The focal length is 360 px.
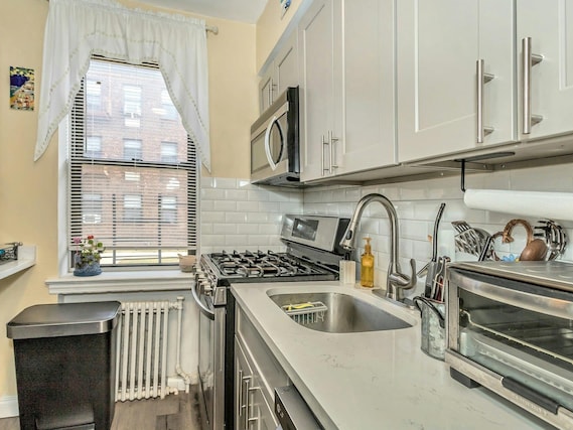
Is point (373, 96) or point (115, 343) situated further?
point (115, 343)

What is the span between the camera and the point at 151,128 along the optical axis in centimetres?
261

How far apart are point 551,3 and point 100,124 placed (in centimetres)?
258

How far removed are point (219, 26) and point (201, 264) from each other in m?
1.76

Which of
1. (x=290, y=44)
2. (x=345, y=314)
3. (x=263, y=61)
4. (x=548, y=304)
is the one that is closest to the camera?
(x=548, y=304)

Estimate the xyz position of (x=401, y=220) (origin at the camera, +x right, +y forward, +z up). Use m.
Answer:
(0.50, 1.57, -0.02)

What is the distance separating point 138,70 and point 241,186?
1106mm

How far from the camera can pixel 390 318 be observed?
1.32 metres

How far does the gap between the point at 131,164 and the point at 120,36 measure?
33.3 inches

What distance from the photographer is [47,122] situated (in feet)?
7.40

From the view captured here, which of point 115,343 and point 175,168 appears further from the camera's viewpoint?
point 175,168

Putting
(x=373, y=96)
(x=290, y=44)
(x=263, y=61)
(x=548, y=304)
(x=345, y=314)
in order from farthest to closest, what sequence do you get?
(x=263, y=61) > (x=290, y=44) > (x=345, y=314) > (x=373, y=96) > (x=548, y=304)

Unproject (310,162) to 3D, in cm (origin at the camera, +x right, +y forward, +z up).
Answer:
(11, 171, 25)

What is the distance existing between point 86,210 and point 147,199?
406 millimetres

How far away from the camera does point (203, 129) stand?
8.38 ft

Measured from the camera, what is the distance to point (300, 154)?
5.98 feet

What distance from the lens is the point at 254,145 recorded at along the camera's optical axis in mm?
2513

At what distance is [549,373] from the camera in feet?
1.98

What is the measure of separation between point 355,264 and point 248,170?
4.12 feet

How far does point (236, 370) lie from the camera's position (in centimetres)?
157

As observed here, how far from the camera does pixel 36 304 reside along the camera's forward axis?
2.26 m

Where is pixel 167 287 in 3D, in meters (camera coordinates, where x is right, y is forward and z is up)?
(-0.81, 2.45, -0.50)
